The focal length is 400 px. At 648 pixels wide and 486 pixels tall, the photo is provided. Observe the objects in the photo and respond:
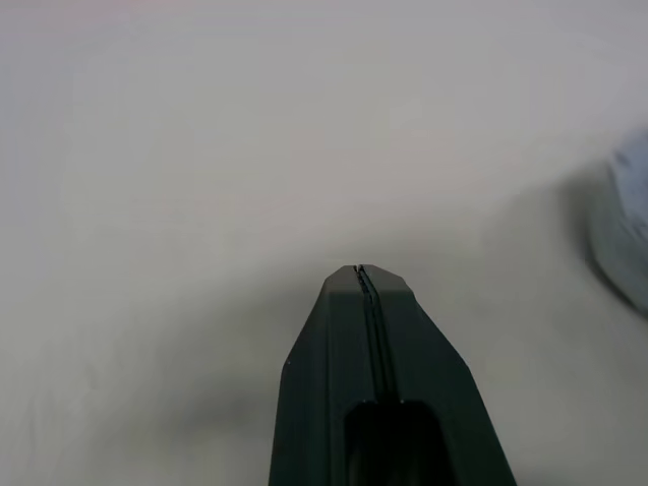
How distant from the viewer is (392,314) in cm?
7.0

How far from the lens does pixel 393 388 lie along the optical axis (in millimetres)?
59

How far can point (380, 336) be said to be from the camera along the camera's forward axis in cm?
6.7

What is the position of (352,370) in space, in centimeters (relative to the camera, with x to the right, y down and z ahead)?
(0.4, 1.9, 6.1)

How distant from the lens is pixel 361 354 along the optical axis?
64mm

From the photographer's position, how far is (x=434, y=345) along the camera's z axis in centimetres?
6.6

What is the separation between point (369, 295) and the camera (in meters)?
0.077

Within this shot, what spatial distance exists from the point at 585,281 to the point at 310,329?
5.33 inches

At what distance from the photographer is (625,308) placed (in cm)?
14.9

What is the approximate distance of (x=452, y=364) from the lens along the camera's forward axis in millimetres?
64

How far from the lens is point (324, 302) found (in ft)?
0.250

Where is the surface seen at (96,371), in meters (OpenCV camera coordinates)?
(-0.079, 0.045, 0.138)

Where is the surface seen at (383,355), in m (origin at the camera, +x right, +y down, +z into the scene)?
(0.009, 0.018, 0.064)
